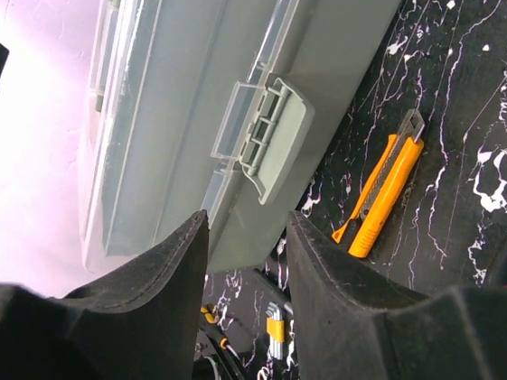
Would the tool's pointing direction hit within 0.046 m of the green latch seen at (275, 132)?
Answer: no
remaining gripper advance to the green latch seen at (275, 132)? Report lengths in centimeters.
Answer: 13.7 cm
